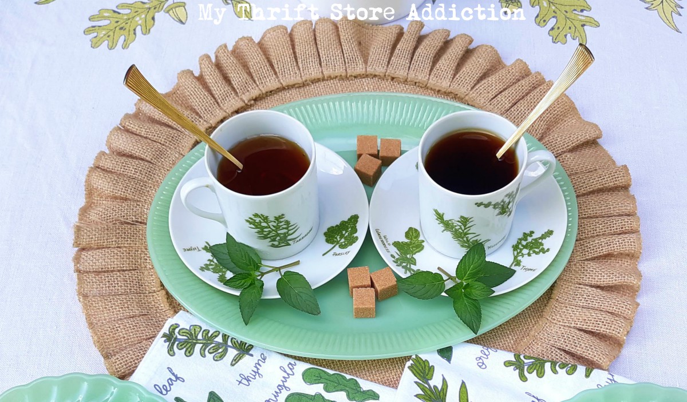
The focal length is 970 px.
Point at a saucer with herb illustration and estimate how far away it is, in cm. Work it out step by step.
Pixel: (514, 251)
Opposite edges: (370, 221), (576, 231)
Apparent size = √((576 - 370)² + (231 - 221)²) = 206 px
Actual size ≈ 14.6 cm
Depth = focal length × actual size / apparent size = 970 × 14.6 / 206 = 68.7 cm
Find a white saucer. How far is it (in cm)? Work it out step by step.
Pixel: (312, 258)
Opposite edges: (173, 243), (368, 213)
Apparent size = √((368 - 173)² + (243 - 213)²) = 197 px
Actual size ≈ 14.2 cm
Depth = focal length × actual size / apparent size = 970 × 14.2 / 197 = 69.9 cm
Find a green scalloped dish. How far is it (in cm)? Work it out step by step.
Pixel: (332, 298)
Opposite edges: (161, 278), (576, 223)
Apparent size = √((576 - 161)² + (278 - 223)²) = 419 px
Actual size ≈ 29.0 cm
Depth = focal length × actual size / apparent size = 970 × 29.0 / 419 = 67.1 cm
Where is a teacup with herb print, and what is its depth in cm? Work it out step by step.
Pixel: (474, 180)
Opposite edges: (446, 254), (497, 116)
Apparent size = √((497 - 446)² + (254 - 116)²) = 147 px
Actual size ≈ 10.0 cm
Depth = focal length × actual size / apparent size = 970 × 10.0 / 147 = 66.0 cm
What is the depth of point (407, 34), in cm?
79.7
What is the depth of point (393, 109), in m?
0.756
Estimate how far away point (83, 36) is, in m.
0.856
